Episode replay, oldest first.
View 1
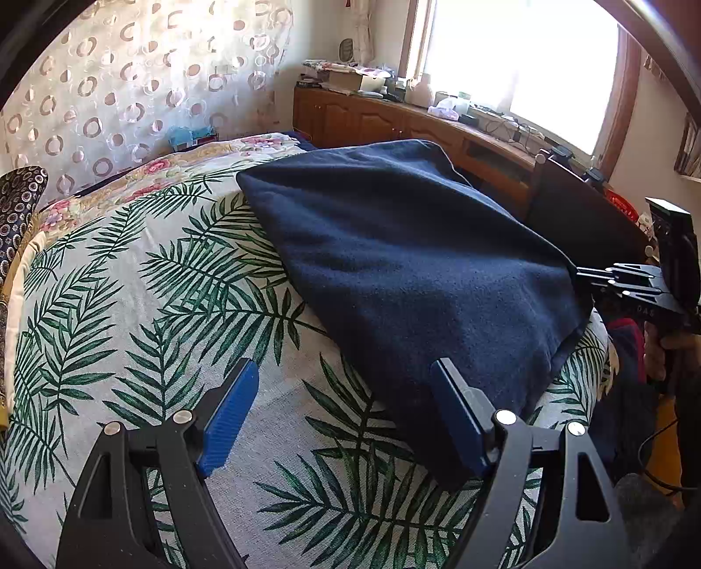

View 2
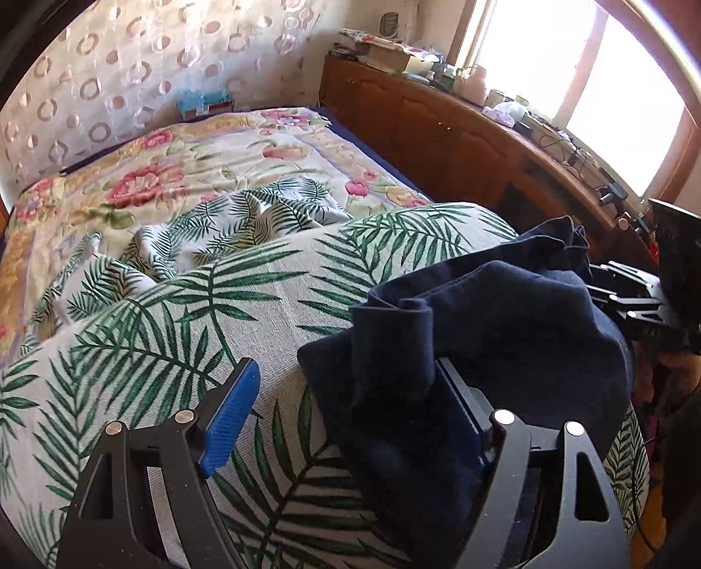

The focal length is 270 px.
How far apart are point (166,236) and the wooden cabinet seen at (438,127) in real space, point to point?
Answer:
About 119.2 cm
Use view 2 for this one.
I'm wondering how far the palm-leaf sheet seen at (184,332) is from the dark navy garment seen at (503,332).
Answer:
About 16.2 cm
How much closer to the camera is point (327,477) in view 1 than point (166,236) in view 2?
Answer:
34.1 cm
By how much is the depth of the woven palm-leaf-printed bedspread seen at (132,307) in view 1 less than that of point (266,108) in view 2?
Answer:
124.1 cm
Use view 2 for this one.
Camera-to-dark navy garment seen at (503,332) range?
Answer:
About 12.0 cm
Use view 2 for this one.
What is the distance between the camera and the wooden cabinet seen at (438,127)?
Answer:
About 103.7 cm
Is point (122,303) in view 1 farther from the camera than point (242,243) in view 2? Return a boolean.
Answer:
False
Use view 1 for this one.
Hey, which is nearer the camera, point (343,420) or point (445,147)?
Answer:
Point (343,420)
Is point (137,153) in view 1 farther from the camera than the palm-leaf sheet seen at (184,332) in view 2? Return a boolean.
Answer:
True
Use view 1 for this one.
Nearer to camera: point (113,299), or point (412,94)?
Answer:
Point (113,299)
